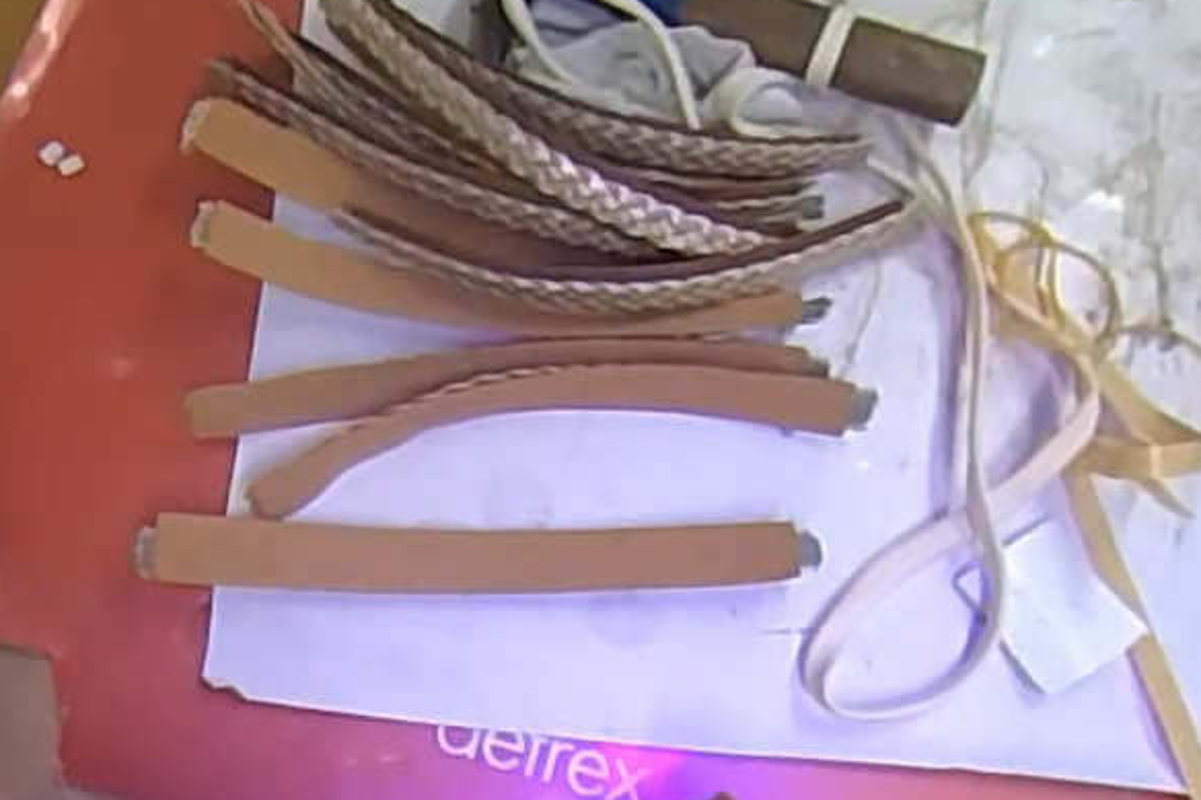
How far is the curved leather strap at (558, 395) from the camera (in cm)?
39.0
